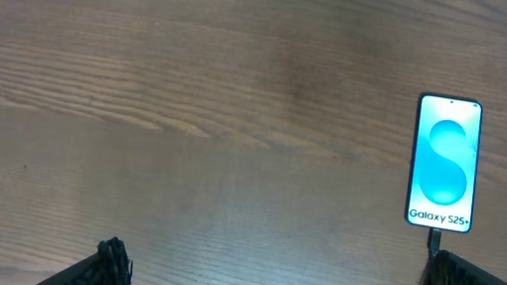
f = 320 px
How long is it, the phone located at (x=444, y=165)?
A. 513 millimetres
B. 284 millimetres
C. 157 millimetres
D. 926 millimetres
C
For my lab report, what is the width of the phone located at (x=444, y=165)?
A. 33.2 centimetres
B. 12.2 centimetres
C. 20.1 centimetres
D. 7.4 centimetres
D
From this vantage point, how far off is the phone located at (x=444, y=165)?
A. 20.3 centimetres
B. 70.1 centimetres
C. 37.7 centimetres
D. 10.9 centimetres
C
